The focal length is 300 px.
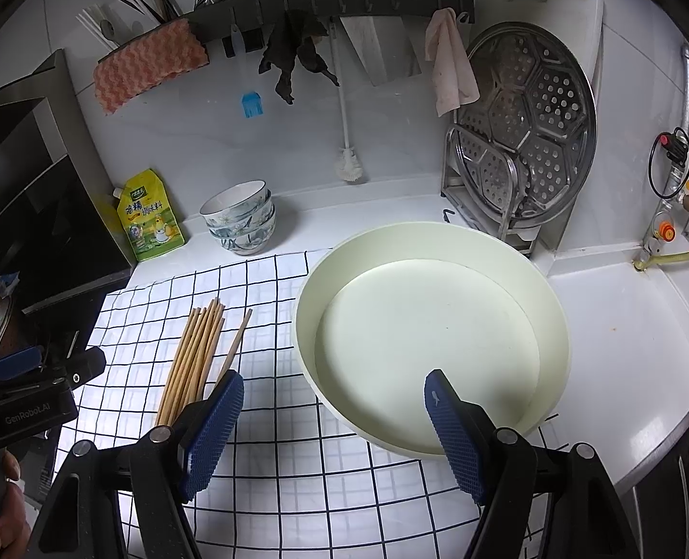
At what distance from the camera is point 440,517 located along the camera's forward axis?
193 millimetres

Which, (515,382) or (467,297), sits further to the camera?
(467,297)

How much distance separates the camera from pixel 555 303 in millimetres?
267

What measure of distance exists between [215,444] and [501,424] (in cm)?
26.5

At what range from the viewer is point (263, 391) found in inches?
12.25

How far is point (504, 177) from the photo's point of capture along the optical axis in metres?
0.368

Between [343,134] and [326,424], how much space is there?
46.2 centimetres

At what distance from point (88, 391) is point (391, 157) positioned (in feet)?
2.216

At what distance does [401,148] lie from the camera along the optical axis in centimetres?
52.0

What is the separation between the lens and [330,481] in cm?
23.5

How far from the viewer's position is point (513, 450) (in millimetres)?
63

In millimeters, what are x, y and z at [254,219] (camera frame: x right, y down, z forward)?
(-137, -94, 432)

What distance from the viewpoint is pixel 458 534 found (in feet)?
0.576

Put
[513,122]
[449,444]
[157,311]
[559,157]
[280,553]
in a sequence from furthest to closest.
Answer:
1. [157,311]
2. [513,122]
3. [559,157]
4. [280,553]
5. [449,444]

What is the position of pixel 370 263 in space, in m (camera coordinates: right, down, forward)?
(0.035, -0.022, 0.392)

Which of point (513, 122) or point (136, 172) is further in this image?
point (136, 172)

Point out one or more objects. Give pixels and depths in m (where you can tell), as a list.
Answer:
- large cream basin (428,343): 0.311 m
- steamer rack (524,136): 0.307 m
- hanging rail (333,2)

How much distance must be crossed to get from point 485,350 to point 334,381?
170mm
